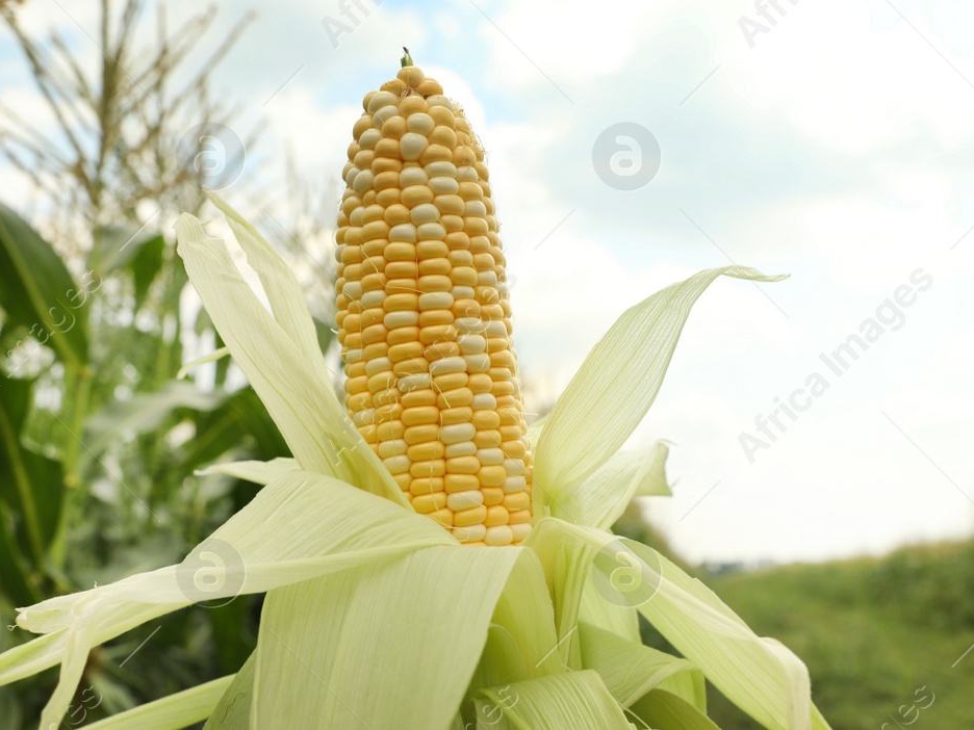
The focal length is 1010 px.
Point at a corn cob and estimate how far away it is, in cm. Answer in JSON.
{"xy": [430, 315], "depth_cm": 27.7}
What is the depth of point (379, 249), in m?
0.28
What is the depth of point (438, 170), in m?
0.28
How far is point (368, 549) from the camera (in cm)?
23.8
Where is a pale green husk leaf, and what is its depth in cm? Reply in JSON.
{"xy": [280, 363], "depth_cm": 27.9}
